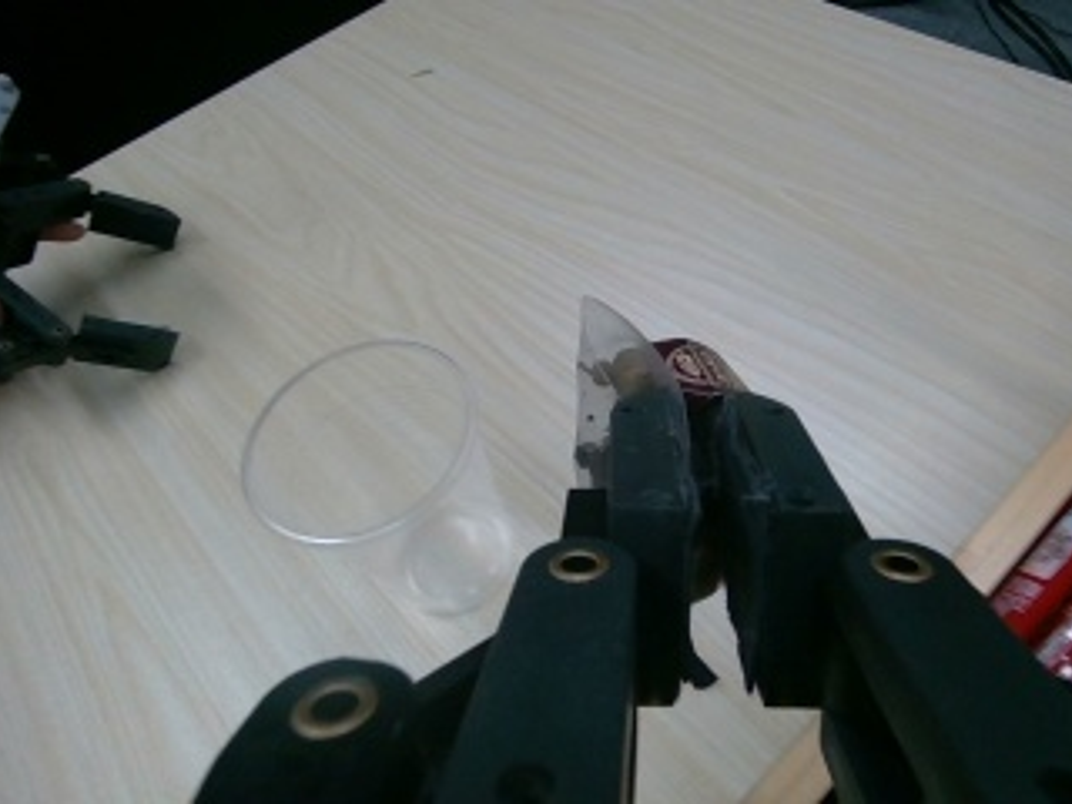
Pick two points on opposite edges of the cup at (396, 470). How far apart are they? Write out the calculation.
Physical size: about 6.6 cm
Edges: (351, 555), (455, 360)
Size in the image = sqrt((455 - 351)^2 + (555 - 360)^2) = 221 px
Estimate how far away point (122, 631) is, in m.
0.287
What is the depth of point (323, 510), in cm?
24.1
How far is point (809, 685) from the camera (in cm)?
8.2
